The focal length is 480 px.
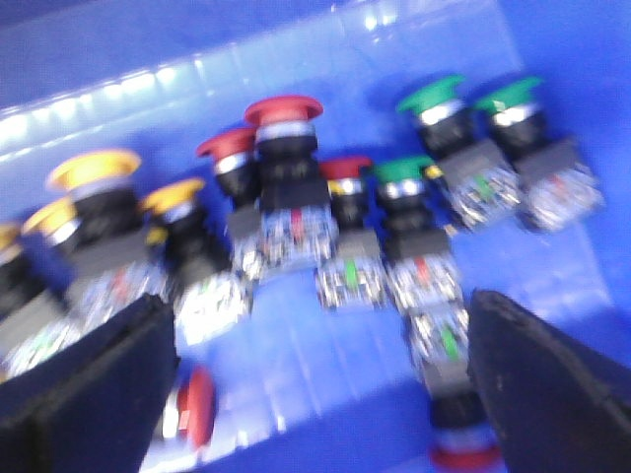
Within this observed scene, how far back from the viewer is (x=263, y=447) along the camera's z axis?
0.852 ft

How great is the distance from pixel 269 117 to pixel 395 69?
9.3 centimetres

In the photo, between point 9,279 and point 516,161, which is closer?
point 9,279

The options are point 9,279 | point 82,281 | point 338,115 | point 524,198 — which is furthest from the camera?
point 338,115

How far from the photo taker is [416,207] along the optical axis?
0.797 ft

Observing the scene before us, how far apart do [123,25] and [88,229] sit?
0.121 m

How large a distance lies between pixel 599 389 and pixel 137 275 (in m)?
0.178

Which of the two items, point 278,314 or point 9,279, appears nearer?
point 9,279

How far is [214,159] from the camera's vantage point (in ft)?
0.796

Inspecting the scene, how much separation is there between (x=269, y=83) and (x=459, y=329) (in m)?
0.164

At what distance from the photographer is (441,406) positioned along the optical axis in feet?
0.806

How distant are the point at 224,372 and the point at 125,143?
133 mm

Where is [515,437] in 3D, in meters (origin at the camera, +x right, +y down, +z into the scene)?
(0.038, 0.042, 0.093)

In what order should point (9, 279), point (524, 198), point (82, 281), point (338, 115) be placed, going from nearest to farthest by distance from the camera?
1. point (82, 281)
2. point (9, 279)
3. point (524, 198)
4. point (338, 115)

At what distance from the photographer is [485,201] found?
0.807 ft

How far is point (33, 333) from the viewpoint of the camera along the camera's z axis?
8.80 inches

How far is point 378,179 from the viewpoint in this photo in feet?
0.813

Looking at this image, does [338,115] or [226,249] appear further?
[338,115]

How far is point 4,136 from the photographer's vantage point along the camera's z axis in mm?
255

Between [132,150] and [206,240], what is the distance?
0.070 m

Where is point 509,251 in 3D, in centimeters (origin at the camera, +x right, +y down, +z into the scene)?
(10.8, 2.0, 27.3)

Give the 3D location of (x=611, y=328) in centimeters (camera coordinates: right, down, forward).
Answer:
(16.5, 6.3, 27.4)

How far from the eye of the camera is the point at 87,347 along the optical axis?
0.084 metres
